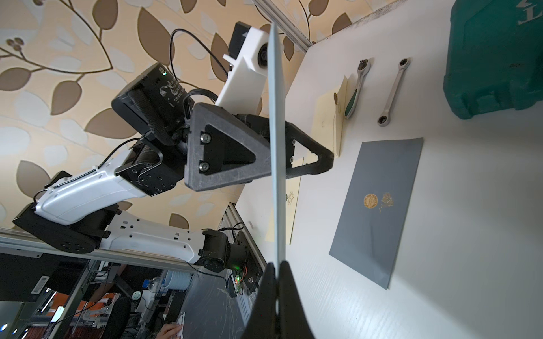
Would the camera flash's light be stronger by the time it reached the grey envelope than at the ratchet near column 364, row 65?
yes
Should the operator aim the camera further right or left to push the round gold seal out of the frame sooner?
left
Would a person facing the camera need to reach to their right to get the ratchet?
no
If the camera focused exactly on the grey envelope, would the ratchet be blurred because it lies in front of the focus or behind the focus?
behind the focus
If the image is read out row by row starting from the top, is the grey envelope reached before the ratchet?
no
